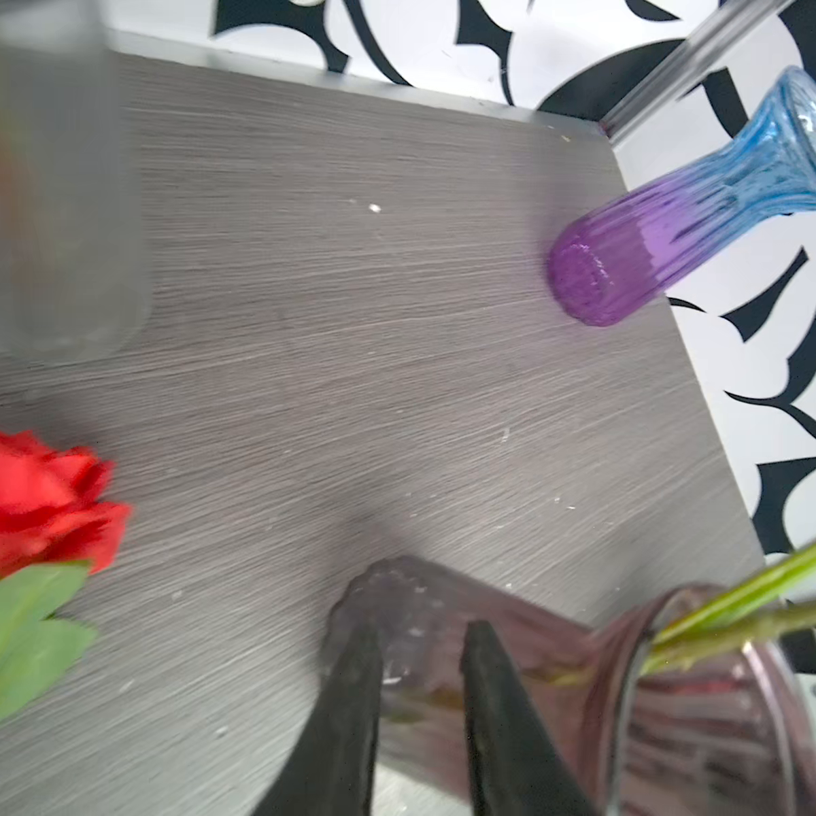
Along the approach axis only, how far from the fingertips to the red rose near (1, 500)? 8.3 cm
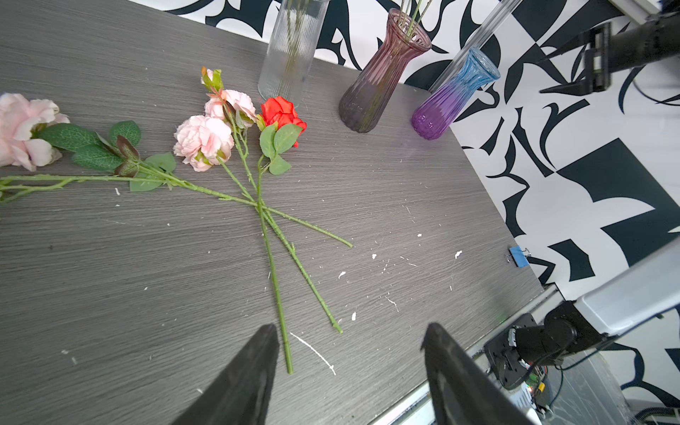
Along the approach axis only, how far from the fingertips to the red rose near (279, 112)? 36.1 cm
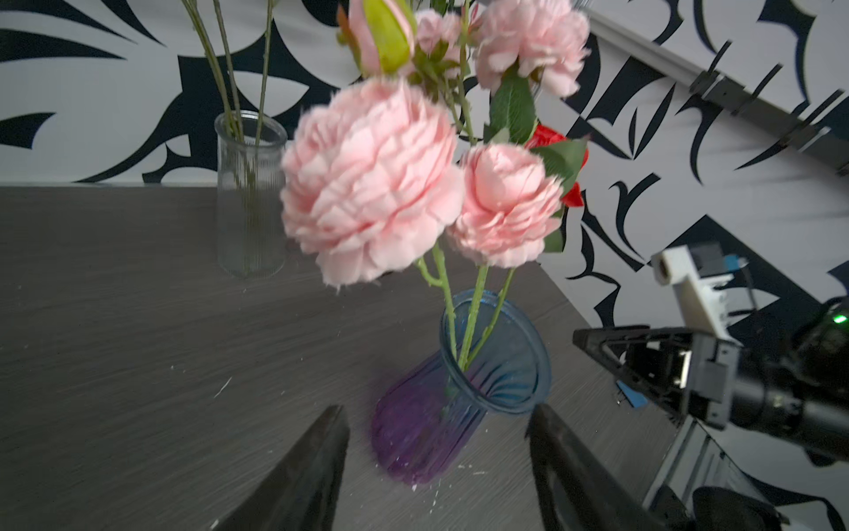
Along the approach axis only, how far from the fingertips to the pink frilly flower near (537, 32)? 15.0 cm
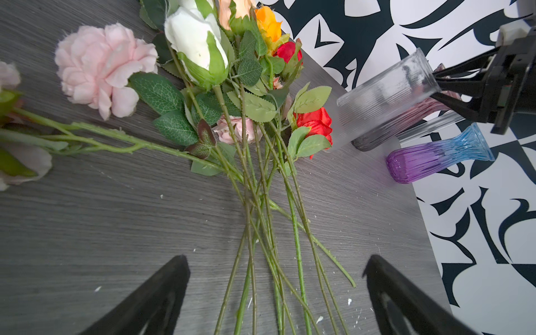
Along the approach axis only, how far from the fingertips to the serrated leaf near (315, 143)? 21.1 cm
